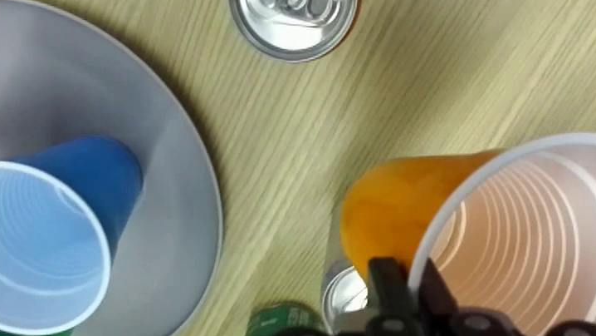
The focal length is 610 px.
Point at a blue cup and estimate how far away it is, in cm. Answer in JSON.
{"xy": [26, 215], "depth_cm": 36.4}
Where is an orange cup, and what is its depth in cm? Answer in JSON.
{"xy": [557, 225], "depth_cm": 21.0}
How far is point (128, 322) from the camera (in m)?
0.452
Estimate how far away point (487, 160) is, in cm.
15.6
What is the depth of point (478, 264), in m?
0.246
